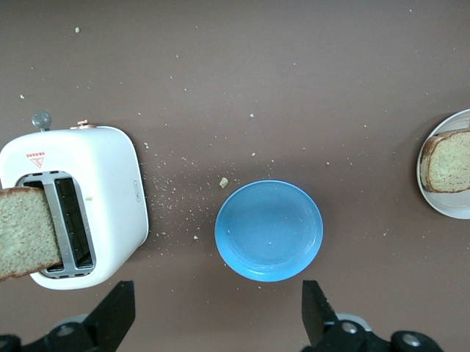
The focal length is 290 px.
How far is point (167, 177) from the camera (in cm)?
53.0
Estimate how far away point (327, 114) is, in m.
0.503
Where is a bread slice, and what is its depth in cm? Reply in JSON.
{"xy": [30, 251], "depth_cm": 35.2}
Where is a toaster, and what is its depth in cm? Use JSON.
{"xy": [84, 165], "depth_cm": 36.5}
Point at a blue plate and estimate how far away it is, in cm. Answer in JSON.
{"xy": [268, 224], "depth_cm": 53.8}
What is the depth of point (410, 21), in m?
0.472
